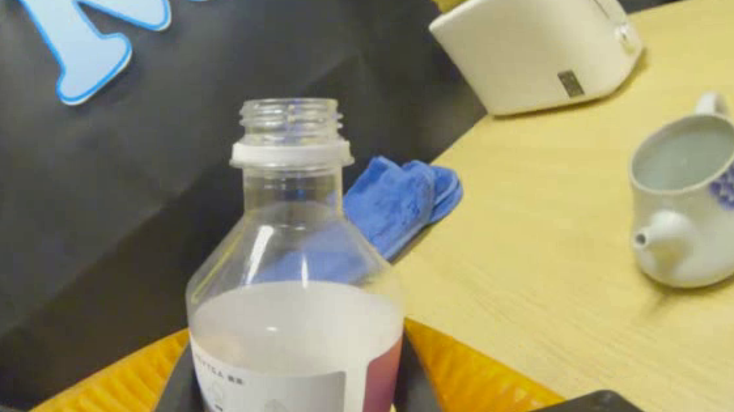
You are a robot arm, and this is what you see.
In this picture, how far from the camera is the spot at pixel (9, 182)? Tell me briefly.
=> Depth: 39.9 centimeters.
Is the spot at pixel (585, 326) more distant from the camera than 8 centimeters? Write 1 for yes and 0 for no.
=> 1
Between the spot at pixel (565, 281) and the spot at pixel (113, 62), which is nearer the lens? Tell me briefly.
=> The closer one is the spot at pixel (565, 281).
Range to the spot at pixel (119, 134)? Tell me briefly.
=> Estimated at 43.6 centimeters.
